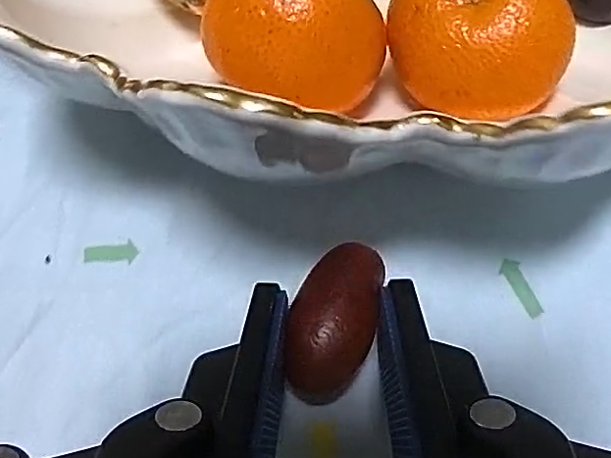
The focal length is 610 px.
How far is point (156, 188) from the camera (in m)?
0.154
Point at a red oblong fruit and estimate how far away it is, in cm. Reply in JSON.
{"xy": [330, 330], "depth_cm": 10.9}
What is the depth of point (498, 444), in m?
0.068
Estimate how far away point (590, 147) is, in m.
0.091
